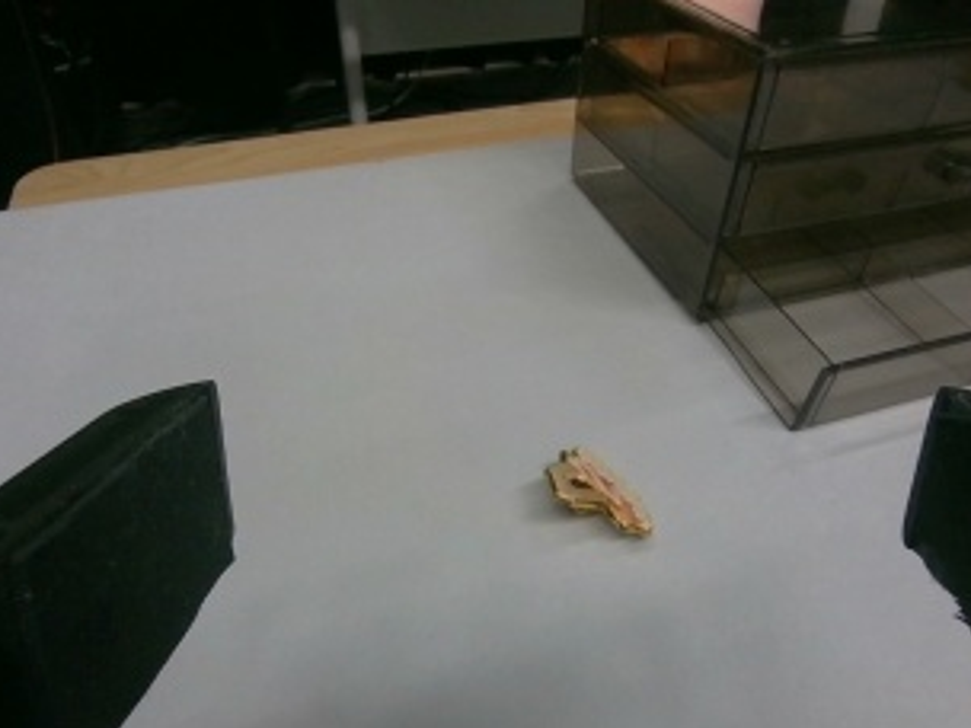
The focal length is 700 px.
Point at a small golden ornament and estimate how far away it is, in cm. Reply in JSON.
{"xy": [598, 490], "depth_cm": 21.3}
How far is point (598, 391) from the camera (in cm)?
25.6
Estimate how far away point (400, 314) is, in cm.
28.7
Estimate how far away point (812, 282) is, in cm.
29.1
